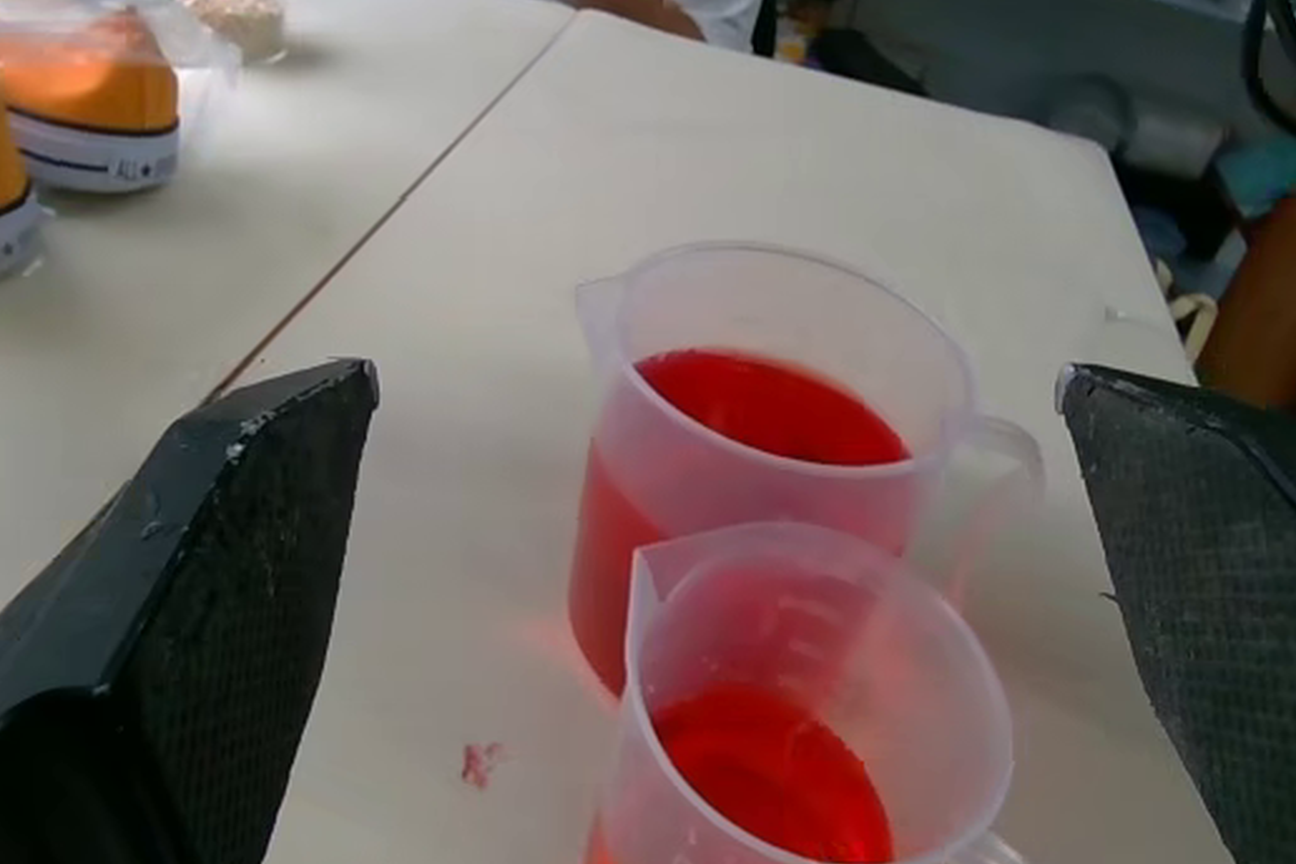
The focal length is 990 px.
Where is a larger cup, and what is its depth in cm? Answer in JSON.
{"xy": [754, 619], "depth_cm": 22.7}
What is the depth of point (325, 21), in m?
0.622
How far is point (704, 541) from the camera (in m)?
0.216
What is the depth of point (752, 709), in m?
0.235
